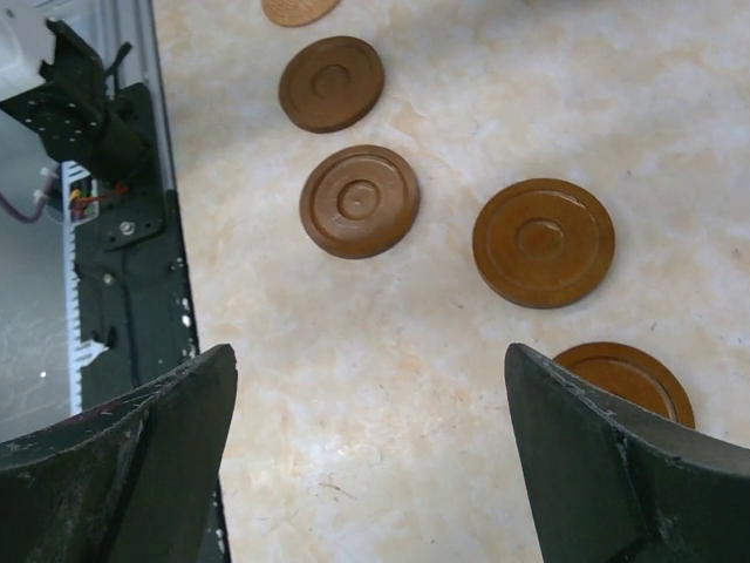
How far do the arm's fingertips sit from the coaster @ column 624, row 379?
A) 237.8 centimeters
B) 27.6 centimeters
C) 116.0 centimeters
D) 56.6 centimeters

B

